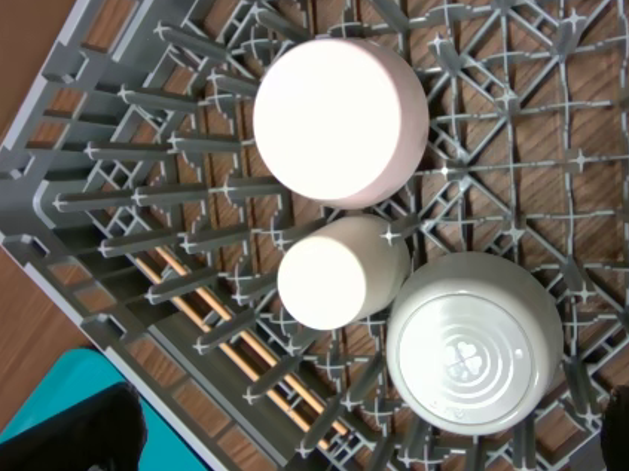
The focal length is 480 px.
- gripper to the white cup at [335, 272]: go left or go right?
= left
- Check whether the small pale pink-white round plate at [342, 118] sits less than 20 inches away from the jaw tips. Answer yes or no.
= yes
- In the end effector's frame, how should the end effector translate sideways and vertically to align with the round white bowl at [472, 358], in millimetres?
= 59 to the right; 115 down
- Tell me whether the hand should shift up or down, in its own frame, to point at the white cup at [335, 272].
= down
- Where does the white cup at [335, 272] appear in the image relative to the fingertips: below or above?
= above
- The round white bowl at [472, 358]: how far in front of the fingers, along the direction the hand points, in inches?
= 6.2
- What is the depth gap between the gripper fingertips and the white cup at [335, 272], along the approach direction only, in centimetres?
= 18.0
